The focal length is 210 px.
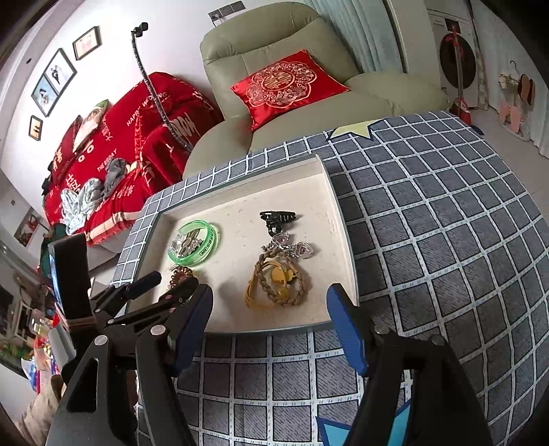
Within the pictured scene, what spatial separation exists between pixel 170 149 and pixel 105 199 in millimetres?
793

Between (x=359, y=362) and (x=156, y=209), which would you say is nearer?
(x=359, y=362)

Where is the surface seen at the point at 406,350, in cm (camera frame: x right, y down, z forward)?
(5.6, 4.7, 6.3)

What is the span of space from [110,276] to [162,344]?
190.7 centimetres

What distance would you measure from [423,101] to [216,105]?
1378mm

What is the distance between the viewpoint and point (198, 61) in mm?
1108

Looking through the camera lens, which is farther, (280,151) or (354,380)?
(280,151)

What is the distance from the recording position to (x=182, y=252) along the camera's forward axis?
0.932ft

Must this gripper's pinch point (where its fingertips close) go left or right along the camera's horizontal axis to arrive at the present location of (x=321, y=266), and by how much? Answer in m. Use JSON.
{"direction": "right", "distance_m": 0.051}

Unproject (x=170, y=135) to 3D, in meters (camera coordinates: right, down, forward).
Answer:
(-0.429, -0.430, 0.777)

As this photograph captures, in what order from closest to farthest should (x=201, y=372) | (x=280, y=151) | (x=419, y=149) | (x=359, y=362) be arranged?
(x=359, y=362), (x=201, y=372), (x=419, y=149), (x=280, y=151)

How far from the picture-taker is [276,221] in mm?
241

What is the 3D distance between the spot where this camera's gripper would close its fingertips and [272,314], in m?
0.08

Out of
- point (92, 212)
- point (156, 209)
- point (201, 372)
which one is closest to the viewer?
point (201, 372)

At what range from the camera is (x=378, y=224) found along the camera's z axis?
20.5cm

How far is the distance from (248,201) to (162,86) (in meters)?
1.42

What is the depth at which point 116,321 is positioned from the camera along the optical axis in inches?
5.16

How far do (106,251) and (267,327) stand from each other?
1611 mm

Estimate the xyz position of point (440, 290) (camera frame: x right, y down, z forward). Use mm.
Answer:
(155, 50, 140)

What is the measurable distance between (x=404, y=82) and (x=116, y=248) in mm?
1872

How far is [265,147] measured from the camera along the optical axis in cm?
61.6

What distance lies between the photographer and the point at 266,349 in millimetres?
178

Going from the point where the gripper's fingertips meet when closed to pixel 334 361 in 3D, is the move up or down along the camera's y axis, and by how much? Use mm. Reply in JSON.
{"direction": "down", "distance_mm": 70}

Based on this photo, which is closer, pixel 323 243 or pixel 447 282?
pixel 447 282

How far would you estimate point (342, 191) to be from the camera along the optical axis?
253mm

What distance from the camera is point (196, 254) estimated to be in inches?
10.45

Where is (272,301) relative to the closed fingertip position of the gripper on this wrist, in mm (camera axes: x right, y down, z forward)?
(2, 30, 73)
